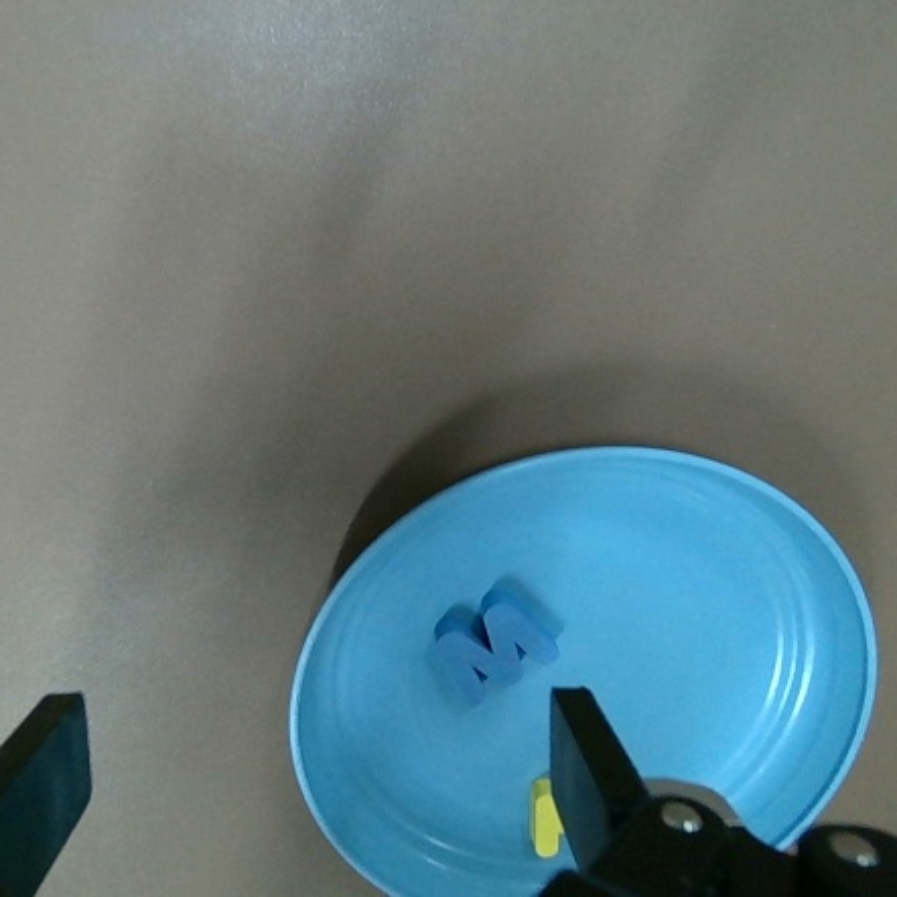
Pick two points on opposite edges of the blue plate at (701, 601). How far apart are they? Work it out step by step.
Physical size ≈ 19.1 cm
Opposite edges: (290, 723), (870, 609)
Size in pixels = √((870 − 290)² + (723 − 609)²) = 591 px
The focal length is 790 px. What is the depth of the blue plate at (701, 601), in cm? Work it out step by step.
Distance = focal length × physical size ÷ size in pixels = 790 × 19.1 ÷ 591 = 25.5 cm
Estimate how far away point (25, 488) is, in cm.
25.5
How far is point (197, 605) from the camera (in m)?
0.271
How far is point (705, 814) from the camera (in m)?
0.103
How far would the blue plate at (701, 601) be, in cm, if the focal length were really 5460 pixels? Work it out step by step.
Distance = focal length × physical size ÷ size in pixels = 5460 × 19.1 ÷ 591 = 176.5 cm
